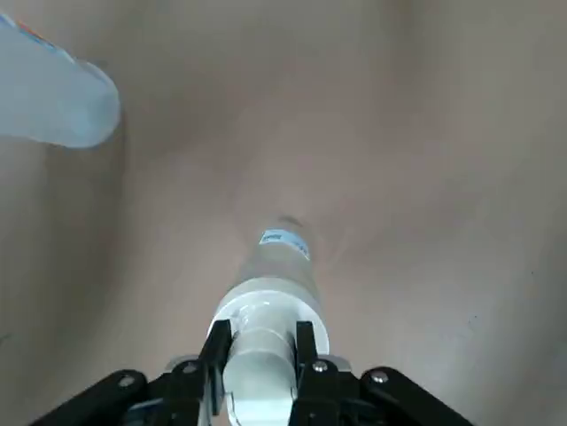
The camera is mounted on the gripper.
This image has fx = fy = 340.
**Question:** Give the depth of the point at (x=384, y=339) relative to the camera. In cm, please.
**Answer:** 40.0

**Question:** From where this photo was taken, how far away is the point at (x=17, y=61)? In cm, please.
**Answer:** 22.9

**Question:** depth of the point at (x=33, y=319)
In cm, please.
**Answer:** 39.1

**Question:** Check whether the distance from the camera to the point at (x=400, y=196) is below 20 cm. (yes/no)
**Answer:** No

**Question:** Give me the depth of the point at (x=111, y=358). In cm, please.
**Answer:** 39.8

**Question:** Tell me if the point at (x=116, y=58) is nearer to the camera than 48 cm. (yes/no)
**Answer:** Yes

